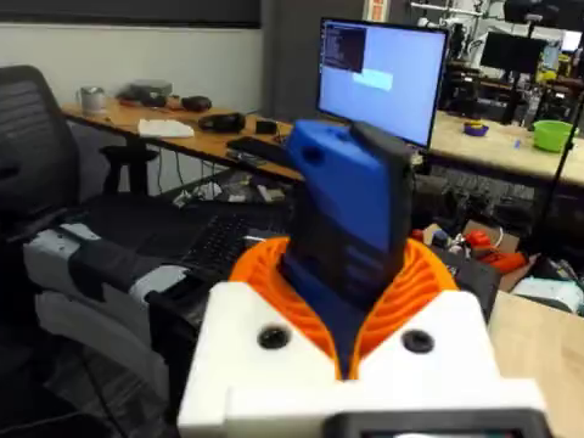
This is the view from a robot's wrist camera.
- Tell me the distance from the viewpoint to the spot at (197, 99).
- About 218.1 cm
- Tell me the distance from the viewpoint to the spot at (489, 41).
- About 454.5 cm
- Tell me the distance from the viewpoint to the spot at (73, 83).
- About 226.0 cm
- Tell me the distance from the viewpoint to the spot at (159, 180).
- About 303.4 cm
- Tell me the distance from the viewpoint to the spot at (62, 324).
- About 50.6 cm
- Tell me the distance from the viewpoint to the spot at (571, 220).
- About 216.0 cm
